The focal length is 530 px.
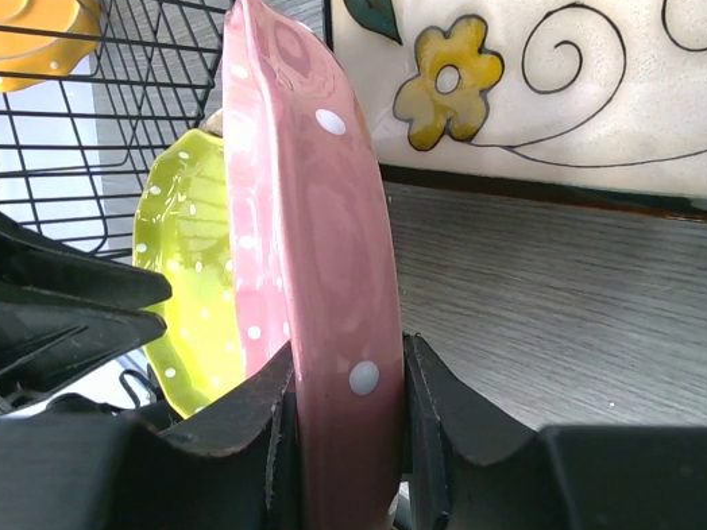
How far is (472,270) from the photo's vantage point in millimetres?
244

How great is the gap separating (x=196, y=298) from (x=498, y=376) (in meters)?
0.215

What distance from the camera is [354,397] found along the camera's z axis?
0.105 metres

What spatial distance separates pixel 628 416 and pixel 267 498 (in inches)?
6.92

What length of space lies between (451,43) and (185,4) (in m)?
0.256

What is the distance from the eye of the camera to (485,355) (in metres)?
0.245

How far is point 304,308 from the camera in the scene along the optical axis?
4.01 inches

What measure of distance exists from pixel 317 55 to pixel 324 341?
74mm

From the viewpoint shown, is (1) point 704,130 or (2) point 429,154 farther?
(2) point 429,154

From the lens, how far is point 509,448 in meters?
0.072

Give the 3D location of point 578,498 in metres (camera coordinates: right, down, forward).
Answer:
(0.014, 0.014, 0.031)

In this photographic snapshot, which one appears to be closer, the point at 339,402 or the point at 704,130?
the point at 339,402

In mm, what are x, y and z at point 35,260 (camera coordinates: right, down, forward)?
(-163, -2, 275)

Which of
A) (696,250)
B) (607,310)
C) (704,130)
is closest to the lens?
(704,130)

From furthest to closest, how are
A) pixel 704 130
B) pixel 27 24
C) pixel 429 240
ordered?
pixel 27 24, pixel 429 240, pixel 704 130

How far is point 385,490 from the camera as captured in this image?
0.360 ft

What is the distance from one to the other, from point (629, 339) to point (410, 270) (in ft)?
0.373

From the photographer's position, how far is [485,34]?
0.180 meters

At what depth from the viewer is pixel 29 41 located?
0.502 m

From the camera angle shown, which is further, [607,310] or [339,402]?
[607,310]

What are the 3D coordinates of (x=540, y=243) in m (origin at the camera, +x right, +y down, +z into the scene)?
(0.077, -0.009, 0.216)

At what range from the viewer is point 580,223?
201 mm

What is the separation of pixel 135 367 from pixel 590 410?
546mm
